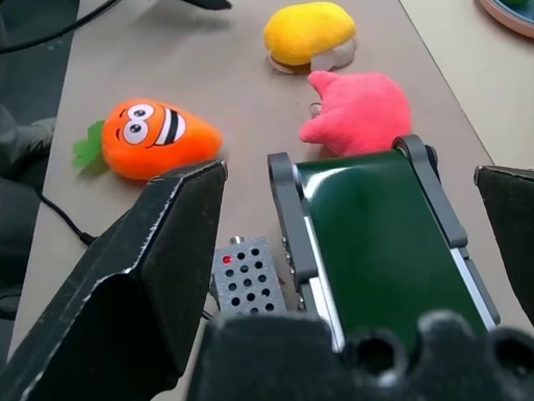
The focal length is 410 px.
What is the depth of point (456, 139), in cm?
39.0
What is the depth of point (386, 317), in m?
0.224
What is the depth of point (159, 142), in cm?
30.2
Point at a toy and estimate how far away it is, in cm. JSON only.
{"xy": [364, 114], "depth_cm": 34.1}
